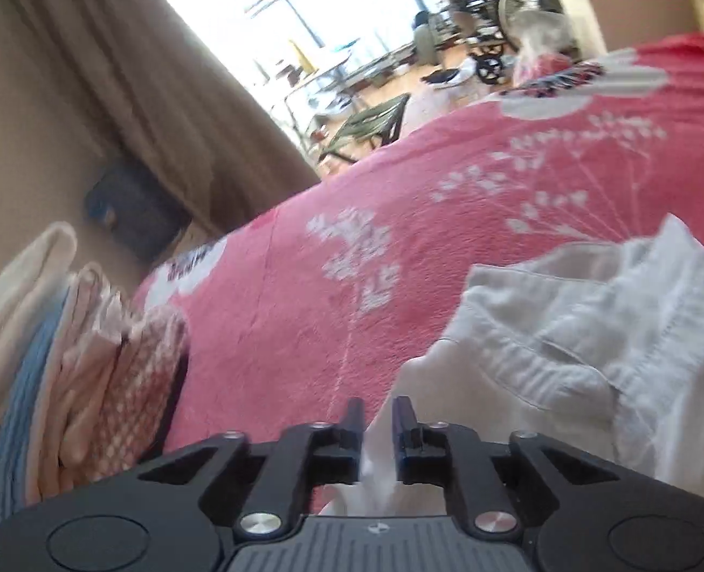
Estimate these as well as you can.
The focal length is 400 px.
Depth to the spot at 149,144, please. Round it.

~130 cm.

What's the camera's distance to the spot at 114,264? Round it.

~140 cm.

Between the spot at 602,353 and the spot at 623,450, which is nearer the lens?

The spot at 623,450.

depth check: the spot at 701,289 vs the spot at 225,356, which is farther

The spot at 225,356.

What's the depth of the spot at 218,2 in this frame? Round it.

~208 cm.

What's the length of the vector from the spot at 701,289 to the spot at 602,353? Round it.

~6 cm.

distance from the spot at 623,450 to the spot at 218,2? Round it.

~295 cm.

